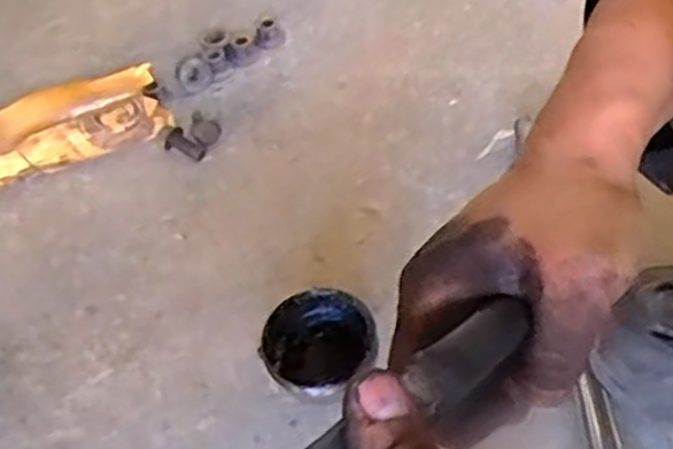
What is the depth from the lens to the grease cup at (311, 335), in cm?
51.3
